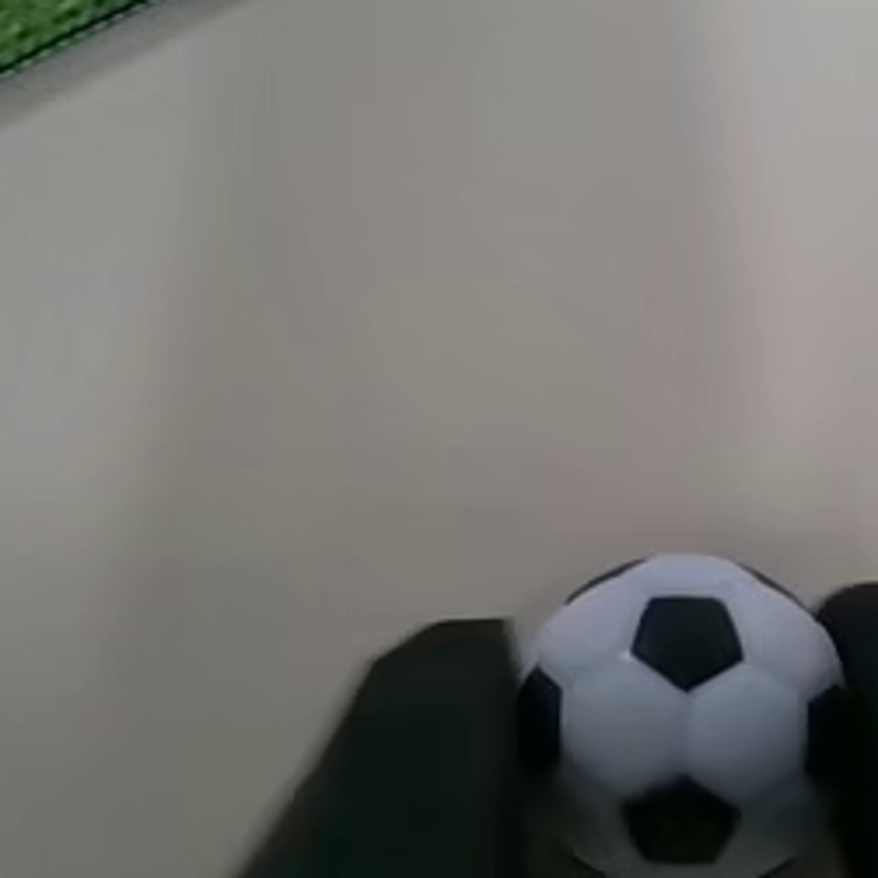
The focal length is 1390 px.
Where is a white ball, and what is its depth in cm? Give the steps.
Location: (687, 732)
Edge pixels: (550, 727), (809, 727)
Size in pixels = 809 - 550 = 259 px
Actual size ~ 1.6 cm
Distance from the camera = focal length * actual size / size in pixels = 1390 * 1.6 / 259 = 8.6 cm
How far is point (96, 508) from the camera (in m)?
0.113
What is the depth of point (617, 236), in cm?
12.8
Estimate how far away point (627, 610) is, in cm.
8.7
